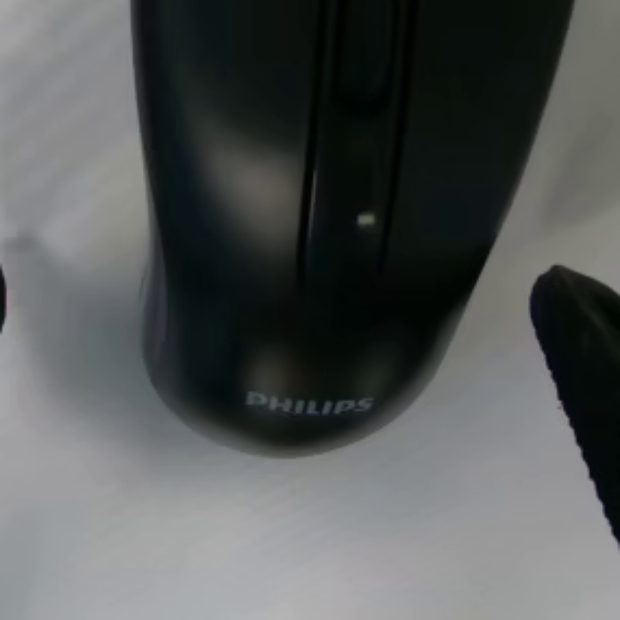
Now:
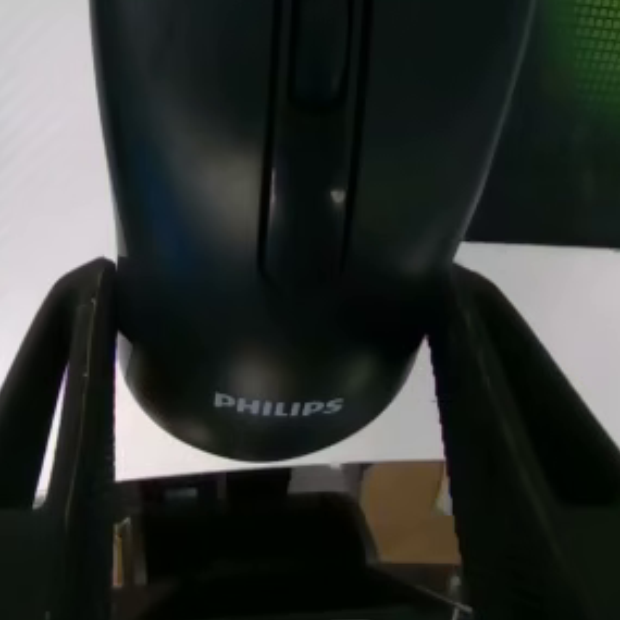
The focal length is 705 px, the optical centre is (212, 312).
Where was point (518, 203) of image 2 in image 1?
out of view
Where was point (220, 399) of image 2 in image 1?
on the gripper
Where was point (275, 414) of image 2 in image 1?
on the gripper
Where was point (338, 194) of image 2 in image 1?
moved
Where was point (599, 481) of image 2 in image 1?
on the gripper
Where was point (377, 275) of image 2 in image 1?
on the gripper
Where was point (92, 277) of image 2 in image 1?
on the gripper
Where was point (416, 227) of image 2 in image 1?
on the gripper
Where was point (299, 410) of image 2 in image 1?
on the gripper
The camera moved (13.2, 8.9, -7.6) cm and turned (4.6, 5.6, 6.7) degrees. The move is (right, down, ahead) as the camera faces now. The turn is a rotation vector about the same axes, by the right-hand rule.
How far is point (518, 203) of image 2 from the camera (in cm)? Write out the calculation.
In image 1: out of view, so can't triangulate
Depth ≈ 28.7 cm
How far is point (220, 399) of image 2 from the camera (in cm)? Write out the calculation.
In image 1: it moves with the camera, so can't triangulate
Depth ≈ 11.0 cm
